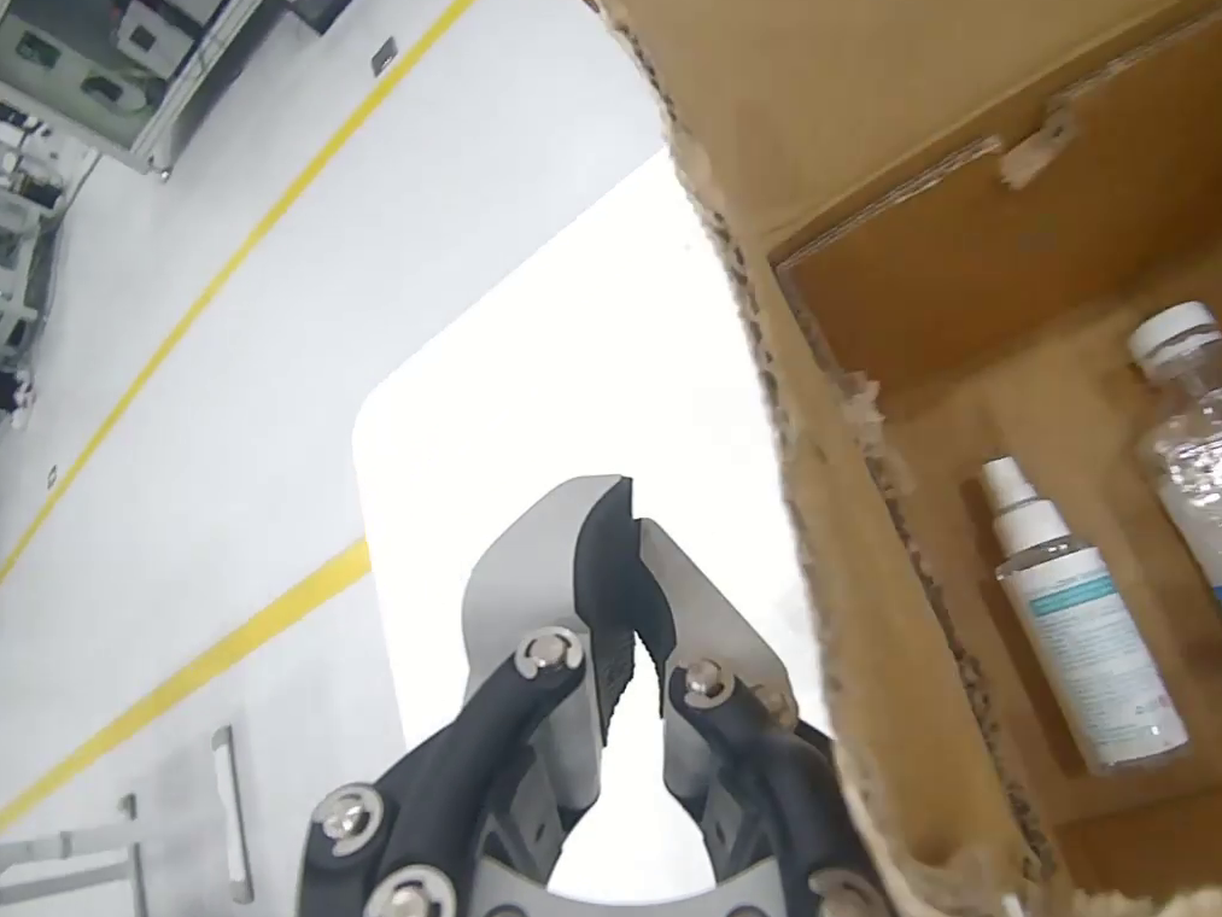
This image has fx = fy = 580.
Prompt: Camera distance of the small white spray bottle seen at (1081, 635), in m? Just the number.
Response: 0.232

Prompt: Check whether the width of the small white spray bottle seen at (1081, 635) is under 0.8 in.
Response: nope

